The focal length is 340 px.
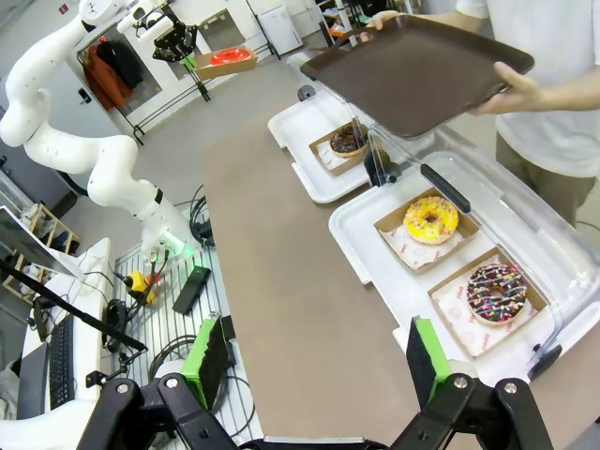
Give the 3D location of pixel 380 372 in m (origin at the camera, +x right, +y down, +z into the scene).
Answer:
(0.120, 0.211, 0.475)

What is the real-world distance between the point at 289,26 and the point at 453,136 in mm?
3837

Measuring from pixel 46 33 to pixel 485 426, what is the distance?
4.684 m

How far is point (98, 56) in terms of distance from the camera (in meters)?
3.194

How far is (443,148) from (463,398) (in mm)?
674

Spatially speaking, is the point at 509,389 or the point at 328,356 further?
the point at 328,356

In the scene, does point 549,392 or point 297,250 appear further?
point 297,250

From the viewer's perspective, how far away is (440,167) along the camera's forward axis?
64.3cm

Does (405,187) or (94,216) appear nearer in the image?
(405,187)

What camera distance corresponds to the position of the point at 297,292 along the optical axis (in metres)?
0.623

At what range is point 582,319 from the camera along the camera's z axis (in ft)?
1.195

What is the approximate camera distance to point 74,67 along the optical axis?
309.0 cm

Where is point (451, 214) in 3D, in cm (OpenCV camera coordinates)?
(25.9, -3.1, 54.7)

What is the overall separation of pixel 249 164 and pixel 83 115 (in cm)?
357.1

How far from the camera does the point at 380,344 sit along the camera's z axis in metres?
0.503

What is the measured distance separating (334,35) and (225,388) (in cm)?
359.4

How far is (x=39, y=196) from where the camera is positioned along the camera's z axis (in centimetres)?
355.8

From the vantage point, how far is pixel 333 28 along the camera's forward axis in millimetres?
3228

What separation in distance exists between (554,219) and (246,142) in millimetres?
876

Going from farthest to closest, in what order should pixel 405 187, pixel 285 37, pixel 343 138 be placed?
pixel 285 37
pixel 343 138
pixel 405 187

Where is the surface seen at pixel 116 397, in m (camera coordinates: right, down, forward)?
(-0.054, 0.049, 0.082)

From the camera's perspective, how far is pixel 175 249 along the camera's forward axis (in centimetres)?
103.5

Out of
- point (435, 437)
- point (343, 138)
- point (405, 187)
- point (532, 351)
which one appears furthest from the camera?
point (343, 138)
